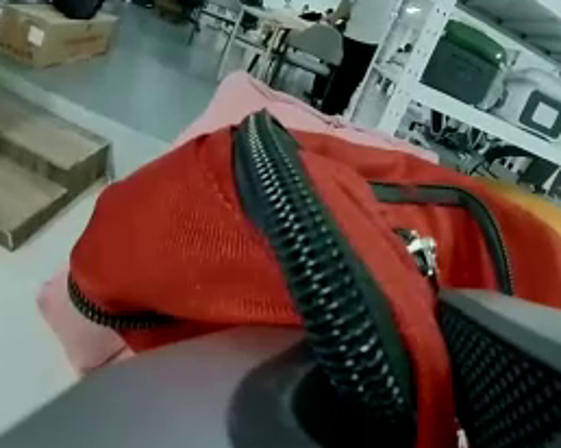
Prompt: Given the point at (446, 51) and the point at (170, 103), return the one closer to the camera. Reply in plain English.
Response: The point at (446, 51) is the nearer one.

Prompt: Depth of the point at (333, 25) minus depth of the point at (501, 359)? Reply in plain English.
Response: 92.1 inches more distance.

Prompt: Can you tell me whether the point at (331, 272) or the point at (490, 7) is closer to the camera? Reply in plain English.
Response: That would be the point at (331, 272).

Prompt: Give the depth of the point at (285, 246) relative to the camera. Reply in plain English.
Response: That's 3.9 inches.

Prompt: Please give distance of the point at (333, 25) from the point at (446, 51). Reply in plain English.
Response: 77.7 inches or so.

